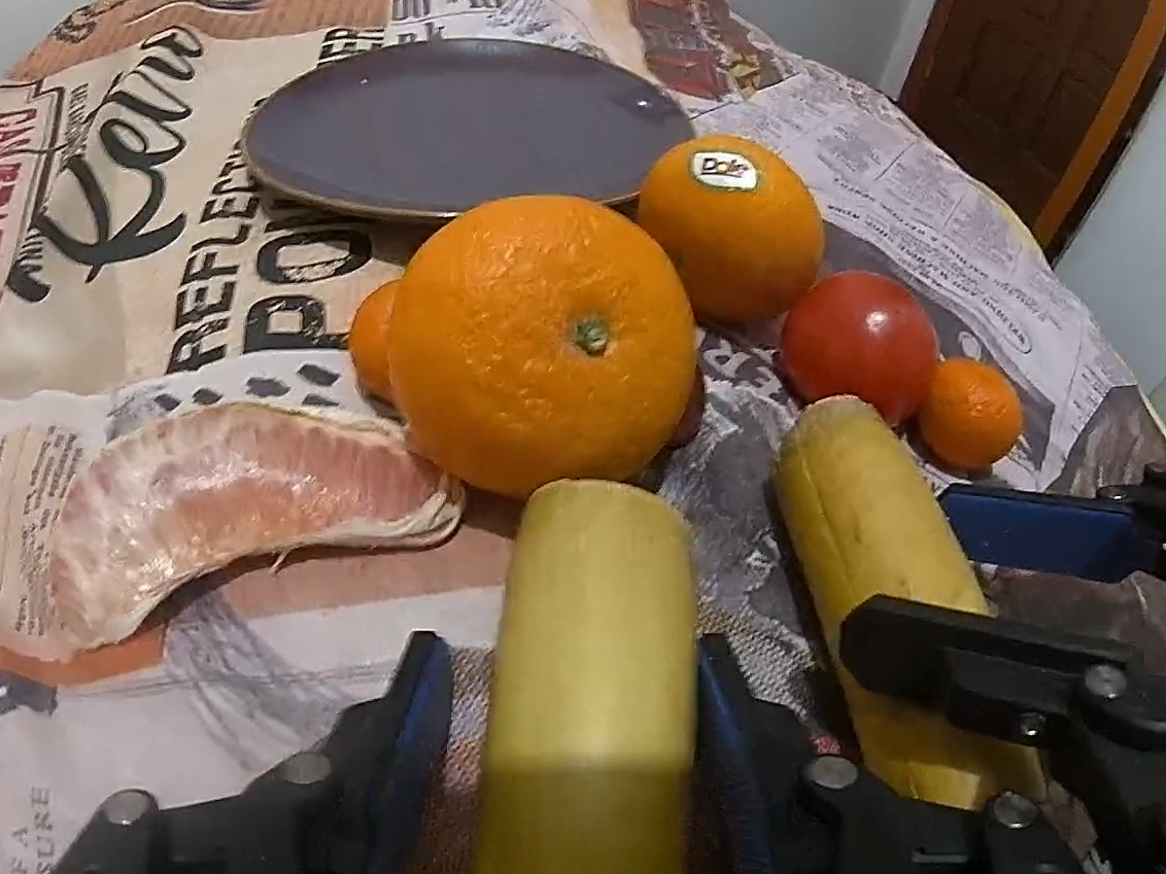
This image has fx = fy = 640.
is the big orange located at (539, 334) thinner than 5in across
Yes
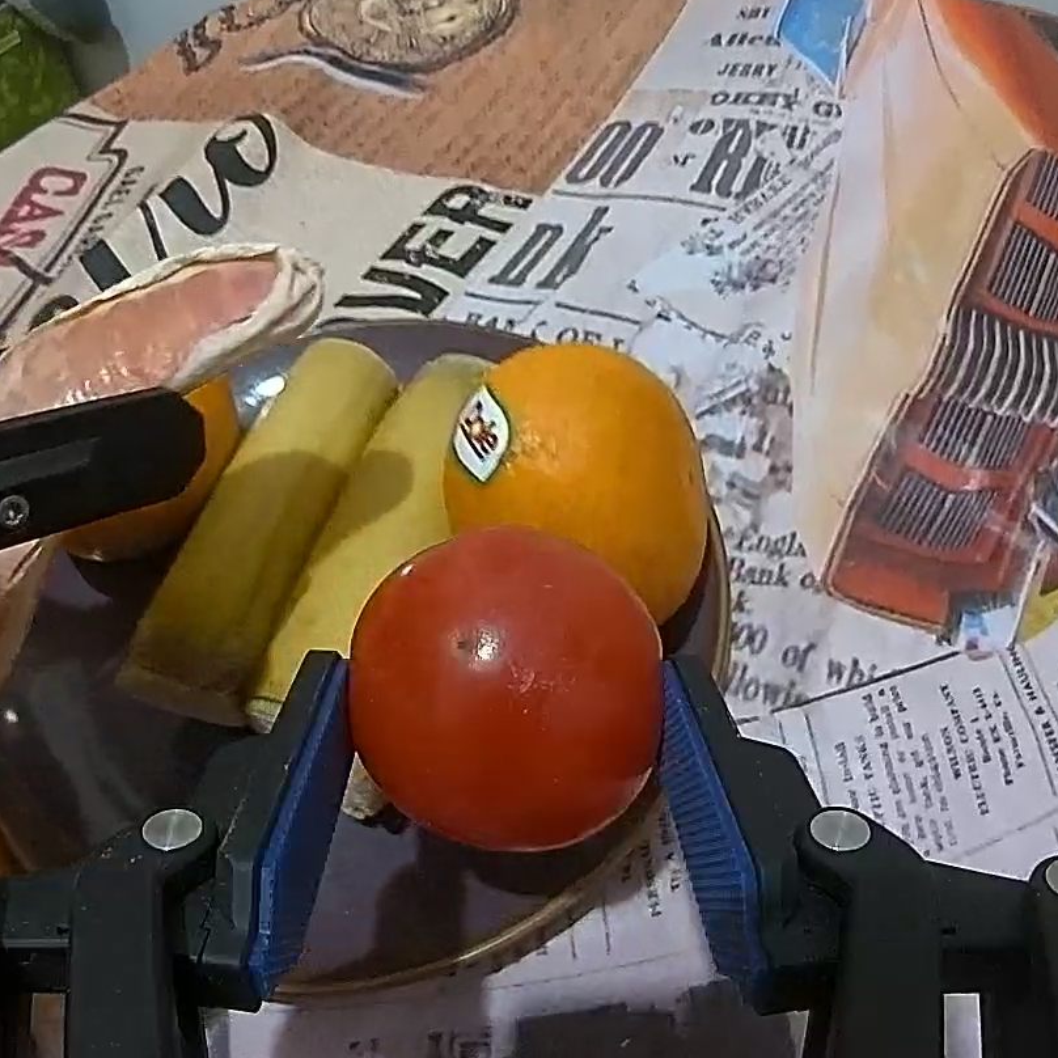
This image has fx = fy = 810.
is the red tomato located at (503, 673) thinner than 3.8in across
Yes
